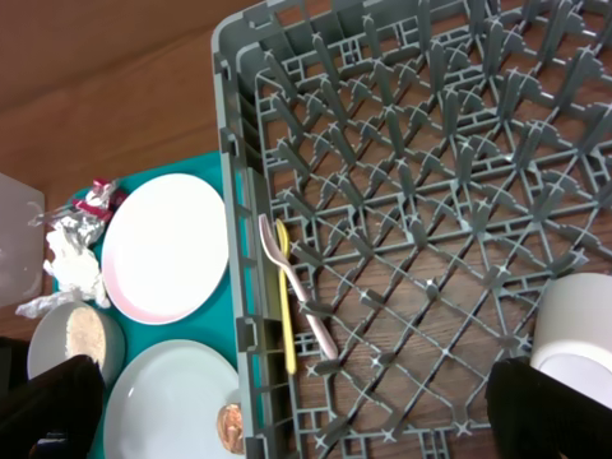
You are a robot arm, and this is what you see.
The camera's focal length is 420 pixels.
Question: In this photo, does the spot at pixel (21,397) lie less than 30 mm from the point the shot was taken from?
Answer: no

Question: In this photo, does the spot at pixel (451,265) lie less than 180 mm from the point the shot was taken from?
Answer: no

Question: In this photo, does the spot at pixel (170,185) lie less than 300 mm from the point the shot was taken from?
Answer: no

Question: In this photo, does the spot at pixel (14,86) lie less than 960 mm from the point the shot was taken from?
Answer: yes

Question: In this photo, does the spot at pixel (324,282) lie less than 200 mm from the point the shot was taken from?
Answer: no

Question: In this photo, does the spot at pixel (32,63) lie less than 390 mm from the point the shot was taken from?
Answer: no

